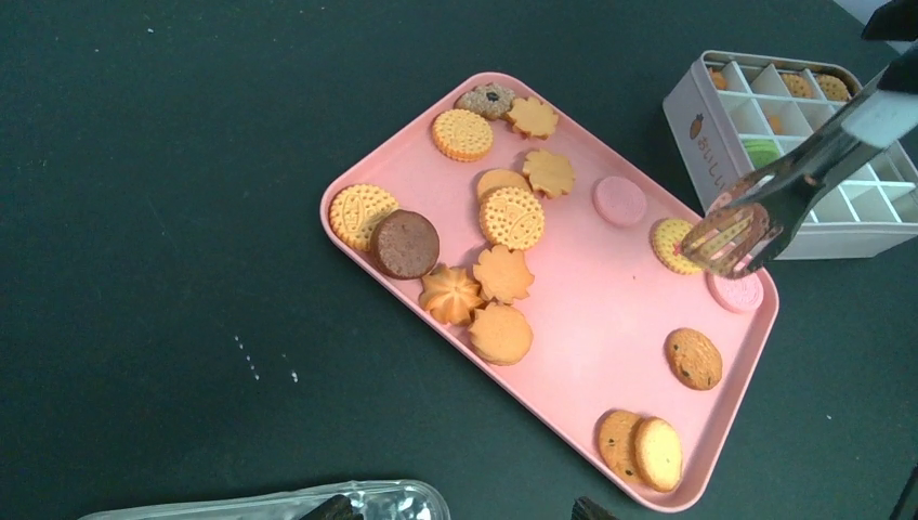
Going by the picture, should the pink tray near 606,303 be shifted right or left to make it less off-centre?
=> Left.
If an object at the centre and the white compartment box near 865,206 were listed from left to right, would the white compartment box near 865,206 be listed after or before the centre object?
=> After.
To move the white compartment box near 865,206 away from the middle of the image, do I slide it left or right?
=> Right.
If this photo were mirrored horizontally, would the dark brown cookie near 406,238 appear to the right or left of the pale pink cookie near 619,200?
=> Right.
